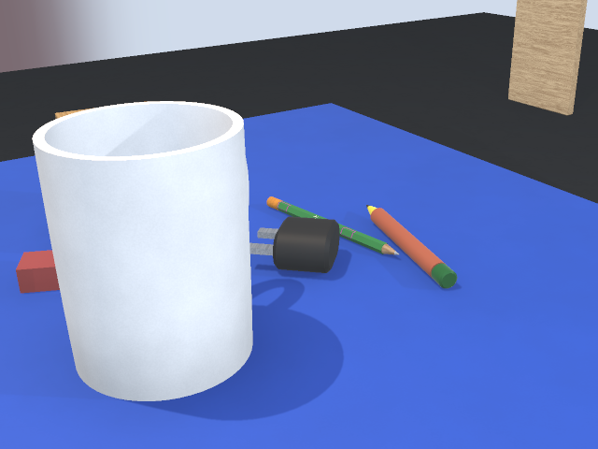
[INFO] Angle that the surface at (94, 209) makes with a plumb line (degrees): 0
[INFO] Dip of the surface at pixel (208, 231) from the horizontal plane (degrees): 90
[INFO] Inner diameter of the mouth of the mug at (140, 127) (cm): 8
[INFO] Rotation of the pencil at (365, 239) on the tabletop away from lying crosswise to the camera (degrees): 48
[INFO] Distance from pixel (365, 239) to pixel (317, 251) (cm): 5
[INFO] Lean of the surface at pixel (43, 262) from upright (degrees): 90
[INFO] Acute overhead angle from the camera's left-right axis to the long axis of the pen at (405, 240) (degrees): 72
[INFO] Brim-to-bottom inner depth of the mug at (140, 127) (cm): 11
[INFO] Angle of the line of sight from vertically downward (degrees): 66
